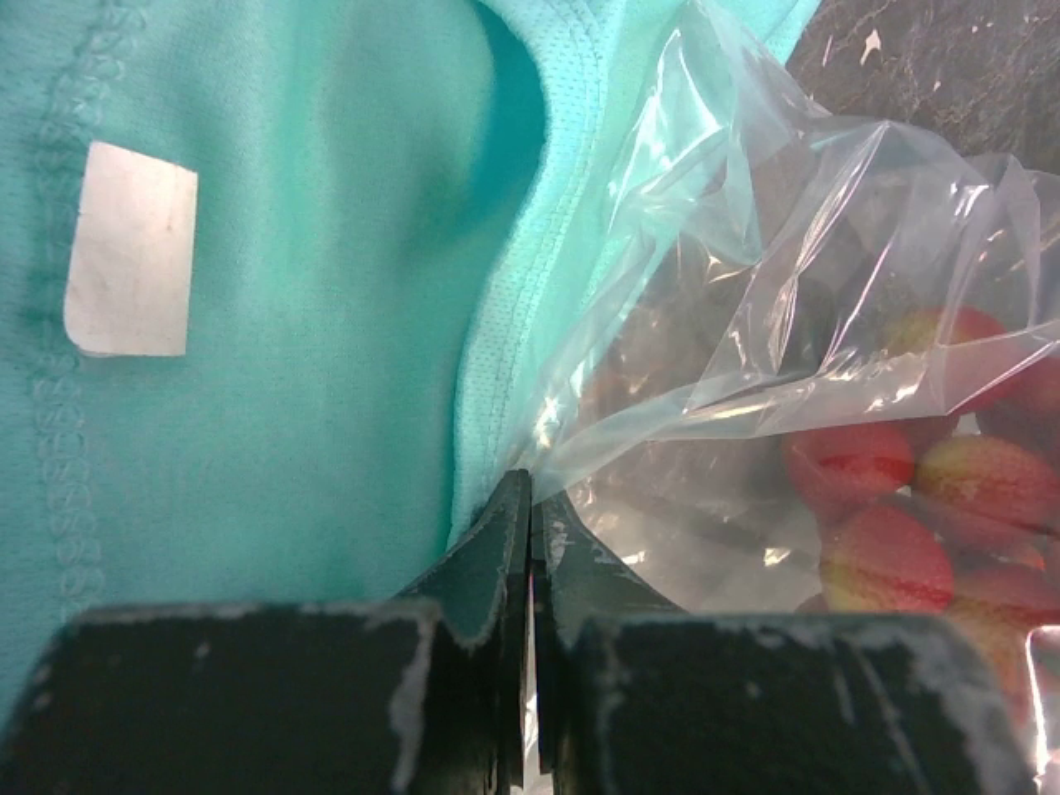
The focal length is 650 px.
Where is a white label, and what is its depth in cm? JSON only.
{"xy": [134, 239], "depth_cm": 9.7}
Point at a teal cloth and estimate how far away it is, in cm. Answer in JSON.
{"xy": [395, 156], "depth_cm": 11.7}
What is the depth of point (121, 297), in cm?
9.8
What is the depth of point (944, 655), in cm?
3.2
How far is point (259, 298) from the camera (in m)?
0.109
